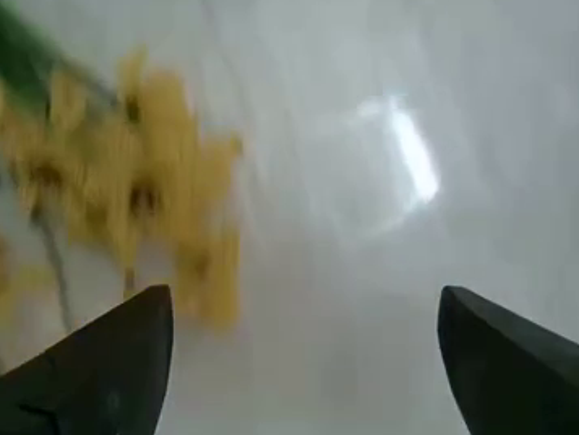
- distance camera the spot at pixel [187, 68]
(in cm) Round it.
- 18 cm
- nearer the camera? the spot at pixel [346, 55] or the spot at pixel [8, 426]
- the spot at pixel [8, 426]
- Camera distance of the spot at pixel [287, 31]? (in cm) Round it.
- 18 cm
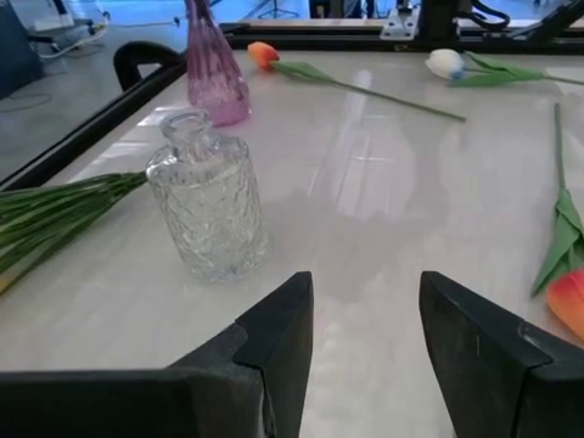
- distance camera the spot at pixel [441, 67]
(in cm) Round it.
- 49 cm
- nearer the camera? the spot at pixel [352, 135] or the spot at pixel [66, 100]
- the spot at pixel [352, 135]
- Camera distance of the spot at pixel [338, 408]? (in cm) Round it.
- 20 cm
